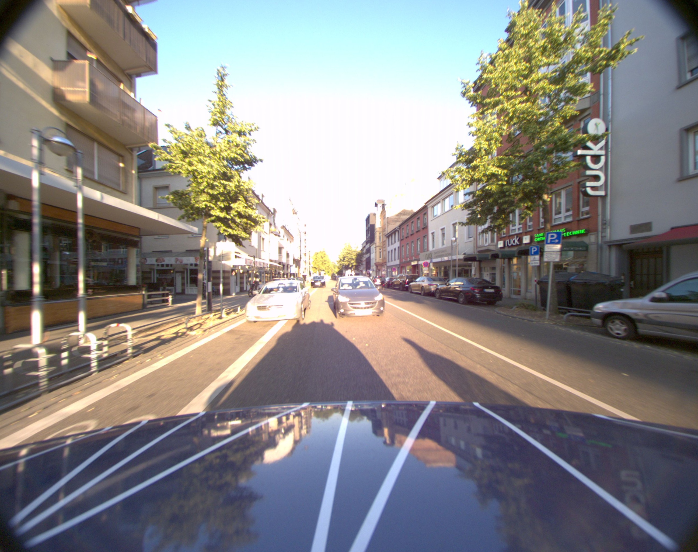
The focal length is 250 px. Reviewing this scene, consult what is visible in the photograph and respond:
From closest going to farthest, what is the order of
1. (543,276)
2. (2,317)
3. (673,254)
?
1. (2,317)
2. (673,254)
3. (543,276)

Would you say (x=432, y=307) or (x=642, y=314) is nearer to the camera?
(x=642, y=314)

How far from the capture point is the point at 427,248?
29069mm

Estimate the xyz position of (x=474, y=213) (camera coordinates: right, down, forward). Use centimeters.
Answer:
(524, -273, 1031)

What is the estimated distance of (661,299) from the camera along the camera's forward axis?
507 centimetres

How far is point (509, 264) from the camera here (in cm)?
1564

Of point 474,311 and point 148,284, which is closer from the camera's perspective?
point 474,311

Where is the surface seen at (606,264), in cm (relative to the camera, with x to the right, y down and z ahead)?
(1063, -60, 1018)

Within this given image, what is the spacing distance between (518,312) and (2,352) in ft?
50.4

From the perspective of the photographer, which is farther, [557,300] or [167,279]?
[167,279]

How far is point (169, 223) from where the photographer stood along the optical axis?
10.2 metres

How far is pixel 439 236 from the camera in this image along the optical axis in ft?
85.1

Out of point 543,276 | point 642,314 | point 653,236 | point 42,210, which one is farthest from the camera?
point 543,276

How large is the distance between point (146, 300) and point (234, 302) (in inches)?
194

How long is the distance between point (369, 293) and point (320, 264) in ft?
179

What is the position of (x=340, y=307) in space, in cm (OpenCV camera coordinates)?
(-32, 92, 792)

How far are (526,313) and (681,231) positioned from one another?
16.4ft

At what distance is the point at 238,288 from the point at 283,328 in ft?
57.4

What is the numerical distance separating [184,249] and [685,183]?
27.5 meters

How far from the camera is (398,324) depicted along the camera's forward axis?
7945 mm

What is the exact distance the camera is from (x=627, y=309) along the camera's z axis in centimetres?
564

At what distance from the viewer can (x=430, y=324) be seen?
7.81m

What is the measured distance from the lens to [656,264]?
8868mm
